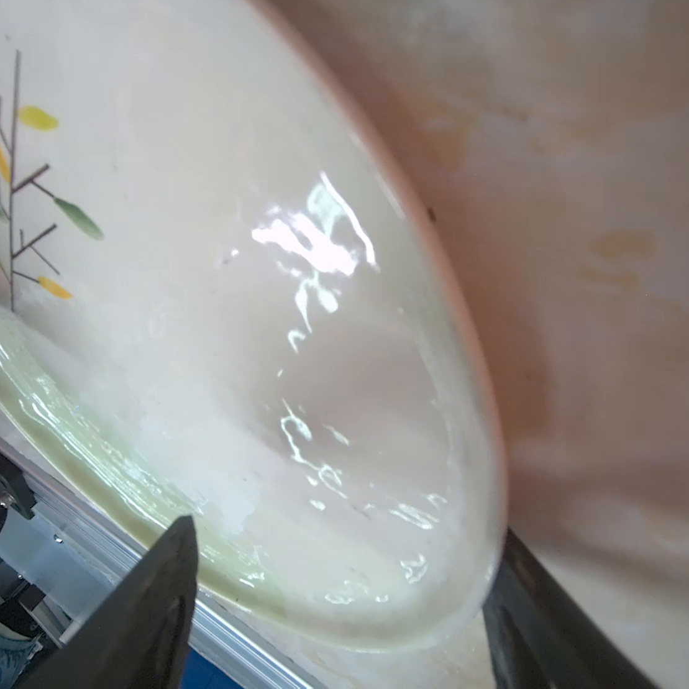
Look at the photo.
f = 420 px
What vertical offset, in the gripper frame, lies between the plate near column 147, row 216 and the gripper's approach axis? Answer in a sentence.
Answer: On the wrist cam picture, the plate near column 147, row 216 is away from where the fingers aim, vertically, by 6.7 centimetres up.
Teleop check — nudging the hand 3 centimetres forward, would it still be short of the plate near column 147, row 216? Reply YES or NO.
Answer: NO
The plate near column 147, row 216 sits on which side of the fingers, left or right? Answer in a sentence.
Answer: Relative to the gripper, the plate near column 147, row 216 is on the left.
